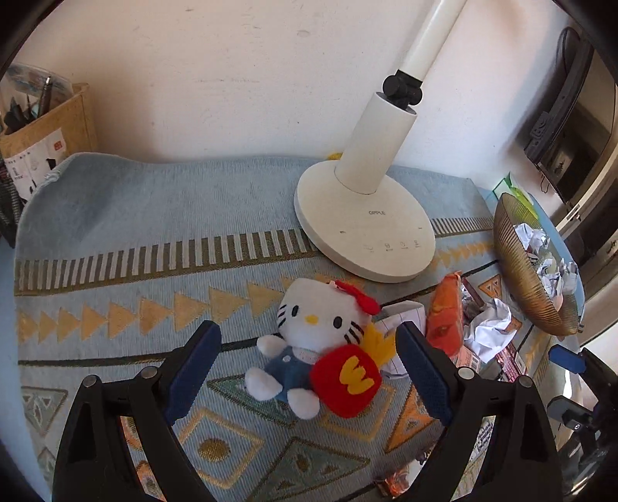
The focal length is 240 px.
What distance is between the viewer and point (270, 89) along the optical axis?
0.616 feet

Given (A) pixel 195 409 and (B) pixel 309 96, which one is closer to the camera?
(A) pixel 195 409

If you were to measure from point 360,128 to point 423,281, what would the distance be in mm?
160

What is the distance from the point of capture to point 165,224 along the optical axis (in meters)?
0.174

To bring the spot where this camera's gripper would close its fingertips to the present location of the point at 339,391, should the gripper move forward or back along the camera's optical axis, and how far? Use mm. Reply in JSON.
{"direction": "back", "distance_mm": 26}

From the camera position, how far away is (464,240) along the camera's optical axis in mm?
285

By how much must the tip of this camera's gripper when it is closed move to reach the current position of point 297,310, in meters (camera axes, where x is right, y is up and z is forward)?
(-0.005, 0.005, 0.001)

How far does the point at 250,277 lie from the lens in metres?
0.171

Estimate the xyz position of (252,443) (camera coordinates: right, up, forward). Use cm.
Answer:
(-3.3, -11.1, 10.7)

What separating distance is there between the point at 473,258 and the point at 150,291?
364 mm

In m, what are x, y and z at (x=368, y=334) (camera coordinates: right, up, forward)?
(0.034, -0.043, 0.123)

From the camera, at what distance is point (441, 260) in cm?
24.3

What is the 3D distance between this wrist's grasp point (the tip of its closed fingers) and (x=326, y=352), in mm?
22

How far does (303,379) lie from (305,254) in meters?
0.106

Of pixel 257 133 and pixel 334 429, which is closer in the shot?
pixel 334 429

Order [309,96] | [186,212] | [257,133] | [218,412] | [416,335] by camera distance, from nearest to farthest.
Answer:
[416,335]
[218,412]
[186,212]
[309,96]
[257,133]

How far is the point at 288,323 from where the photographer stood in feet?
0.431

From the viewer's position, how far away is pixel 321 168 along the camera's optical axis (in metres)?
0.244

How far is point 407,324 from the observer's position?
10.1 cm

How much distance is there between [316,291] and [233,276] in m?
0.066

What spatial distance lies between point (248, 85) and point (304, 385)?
9.62 inches

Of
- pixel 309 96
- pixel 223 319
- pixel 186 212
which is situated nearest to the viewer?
pixel 223 319

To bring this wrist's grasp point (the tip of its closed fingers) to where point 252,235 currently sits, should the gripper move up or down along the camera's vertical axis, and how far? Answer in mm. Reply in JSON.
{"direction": "up", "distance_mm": 53}

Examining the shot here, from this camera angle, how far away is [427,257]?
21.4 centimetres

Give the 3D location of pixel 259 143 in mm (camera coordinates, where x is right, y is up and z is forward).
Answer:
(-53, 127, 240)

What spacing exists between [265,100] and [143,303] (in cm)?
21.1
